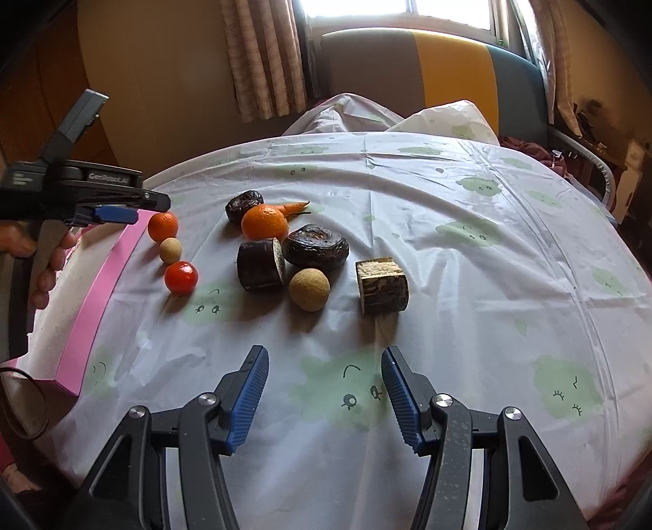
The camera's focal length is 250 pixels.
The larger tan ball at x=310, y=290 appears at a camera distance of 15.2 cm.
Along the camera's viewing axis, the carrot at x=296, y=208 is 24.2 cm out.
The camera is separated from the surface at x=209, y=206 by 29.4 cm.
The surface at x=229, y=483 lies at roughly 9.1 cm from the camera.
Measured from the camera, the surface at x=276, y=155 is 37.8 cm away.
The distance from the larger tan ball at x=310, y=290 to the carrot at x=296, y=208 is 12.1 cm.
